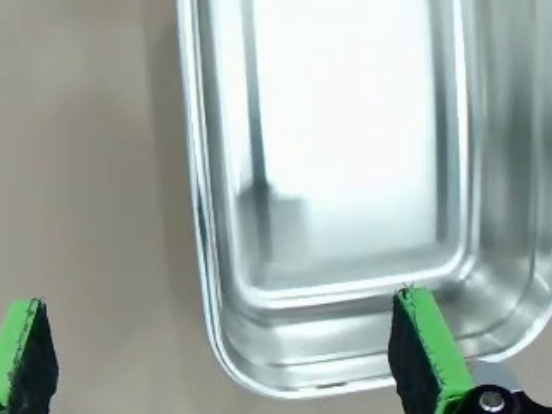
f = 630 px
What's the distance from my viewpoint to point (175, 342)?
~25.1cm
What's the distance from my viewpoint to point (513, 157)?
~23.7cm
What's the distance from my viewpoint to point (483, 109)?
~24.4cm
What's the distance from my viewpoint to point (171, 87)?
~22.7cm
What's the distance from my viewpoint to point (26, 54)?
~21.6cm
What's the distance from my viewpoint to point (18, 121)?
~22.1cm
